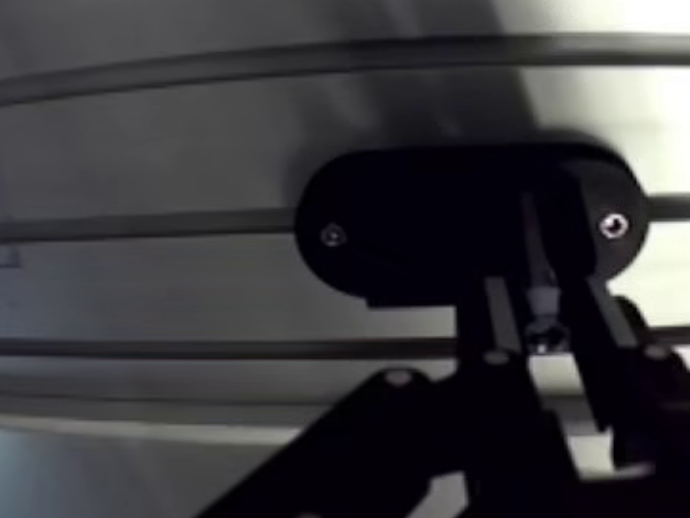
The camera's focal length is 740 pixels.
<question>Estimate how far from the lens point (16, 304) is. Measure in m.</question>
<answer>approx. 0.255 meters</answer>
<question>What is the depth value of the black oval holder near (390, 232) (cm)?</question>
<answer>approx. 20.7 centimeters</answer>
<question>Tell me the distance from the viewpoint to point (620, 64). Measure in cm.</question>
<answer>approx. 18.9 centimeters</answer>
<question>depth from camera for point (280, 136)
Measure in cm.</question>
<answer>approx. 21.0 centimeters</answer>
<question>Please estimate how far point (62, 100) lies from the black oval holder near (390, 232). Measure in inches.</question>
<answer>approx. 4.3 inches</answer>
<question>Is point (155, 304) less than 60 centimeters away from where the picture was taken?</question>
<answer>yes</answer>
